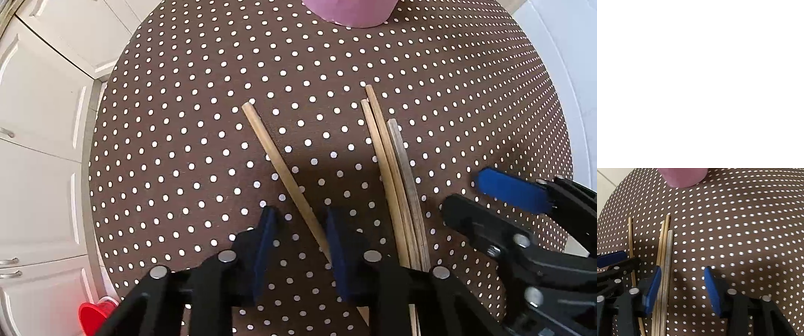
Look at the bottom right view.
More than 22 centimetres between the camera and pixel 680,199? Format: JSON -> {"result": false}
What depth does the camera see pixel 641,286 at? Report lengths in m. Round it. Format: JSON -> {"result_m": 0.08}
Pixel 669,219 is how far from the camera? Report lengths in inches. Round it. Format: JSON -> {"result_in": 7}
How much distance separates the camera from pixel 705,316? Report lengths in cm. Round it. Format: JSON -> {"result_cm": 13}
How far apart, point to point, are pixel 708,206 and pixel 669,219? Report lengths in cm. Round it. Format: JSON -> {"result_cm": 6}
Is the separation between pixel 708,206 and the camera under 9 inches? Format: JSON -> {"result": true}
